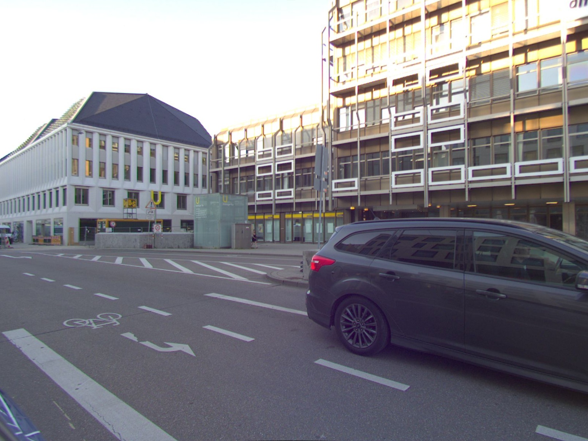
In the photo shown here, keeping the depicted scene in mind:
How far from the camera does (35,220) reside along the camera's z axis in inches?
1912

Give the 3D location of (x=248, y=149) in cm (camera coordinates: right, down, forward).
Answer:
(-488, -745, 3978)

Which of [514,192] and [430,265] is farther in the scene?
[514,192]

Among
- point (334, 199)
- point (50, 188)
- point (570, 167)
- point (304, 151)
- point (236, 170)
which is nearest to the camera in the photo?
point (570, 167)

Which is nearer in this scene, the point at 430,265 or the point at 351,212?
the point at 430,265

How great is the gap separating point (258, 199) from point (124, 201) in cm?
1508

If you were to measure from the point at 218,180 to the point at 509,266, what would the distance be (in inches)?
1611

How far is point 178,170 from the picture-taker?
50.7m

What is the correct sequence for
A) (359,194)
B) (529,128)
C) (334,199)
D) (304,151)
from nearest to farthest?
(529,128) < (359,194) < (334,199) < (304,151)

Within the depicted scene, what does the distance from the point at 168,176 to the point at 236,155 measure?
13.2m

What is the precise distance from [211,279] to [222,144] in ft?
114

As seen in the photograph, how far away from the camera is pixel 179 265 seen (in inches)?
566

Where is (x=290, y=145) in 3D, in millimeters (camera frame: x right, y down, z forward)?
(-321, -6907, 34670)

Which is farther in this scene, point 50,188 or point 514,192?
point 50,188

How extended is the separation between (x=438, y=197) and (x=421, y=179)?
1.80 metres

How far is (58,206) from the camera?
41936mm

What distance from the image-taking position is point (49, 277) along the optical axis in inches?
426

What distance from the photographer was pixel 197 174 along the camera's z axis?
52.9m

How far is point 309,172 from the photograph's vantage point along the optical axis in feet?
121

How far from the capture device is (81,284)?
920cm

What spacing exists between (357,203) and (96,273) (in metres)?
20.7

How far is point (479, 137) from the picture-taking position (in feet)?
77.0

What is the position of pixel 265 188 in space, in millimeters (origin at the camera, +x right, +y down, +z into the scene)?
(-3034, -3237, 38478)
